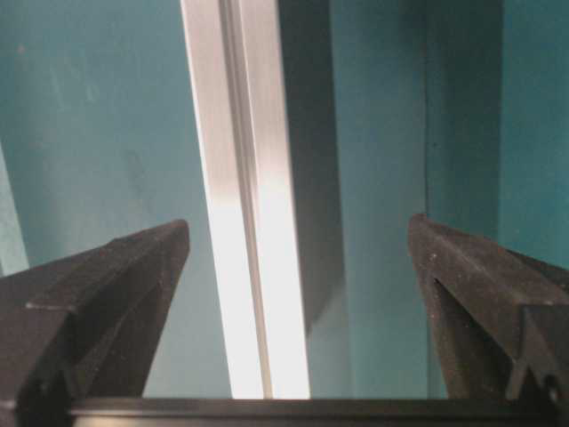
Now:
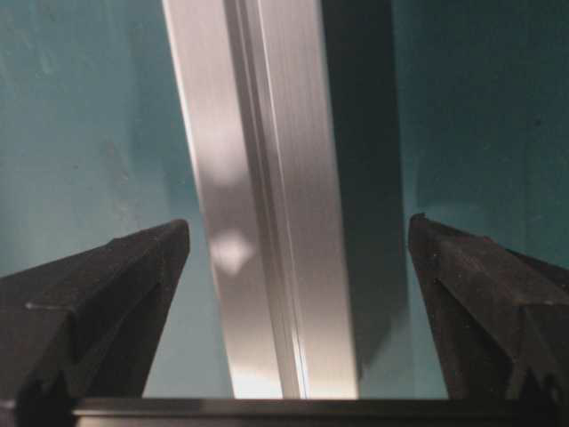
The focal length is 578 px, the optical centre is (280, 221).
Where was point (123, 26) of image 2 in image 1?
[147, 69]
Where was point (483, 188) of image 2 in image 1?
[397, 191]
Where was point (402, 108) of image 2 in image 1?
[340, 133]
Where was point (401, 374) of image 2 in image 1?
[339, 330]
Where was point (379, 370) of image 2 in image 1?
[323, 327]
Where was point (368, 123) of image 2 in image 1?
[317, 143]
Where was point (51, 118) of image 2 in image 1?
[90, 131]
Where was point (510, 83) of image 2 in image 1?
[414, 118]
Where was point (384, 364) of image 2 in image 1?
[327, 322]
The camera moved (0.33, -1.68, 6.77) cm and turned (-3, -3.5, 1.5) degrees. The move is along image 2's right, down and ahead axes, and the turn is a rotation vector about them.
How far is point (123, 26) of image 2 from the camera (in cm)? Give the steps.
Match in image 1: (147, 69)
Lens distortion: small
With the camera's turn undone = (147, 69) rotated by (3, 3.5, -1.5) degrees = (178, 41)
Shift in x = 178 - 123 = 55 px
Pixels from centre = 178 - 280 = -102 px
Depth = (focal length × move right - pixels from centre × move ahead) / shift = (578 × 0.33 - (-102) × 6.77) / 55 = (190.74 - (-690.54)) / 55 = 881.28 / 55 = 16.0 cm
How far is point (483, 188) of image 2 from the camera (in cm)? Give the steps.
Match in image 1: (397, 191)
Lens distortion: small
With the camera's turn undone = (397, 191) rotated by (3, 3.5, -1.5) degrees = (434, 156)
Shift in x = 434 - 483 = -49 px
Pixels from centre = 434 - 280 = 154 px
Depth = (focal length × move right - pixels from centre × move ahead) / shift = (578 × 0.33 - 154 × 6.77) / (-49) = (190.74 - 1042.58) / (-49) = -851.84 / (-49) = 17.4 cm
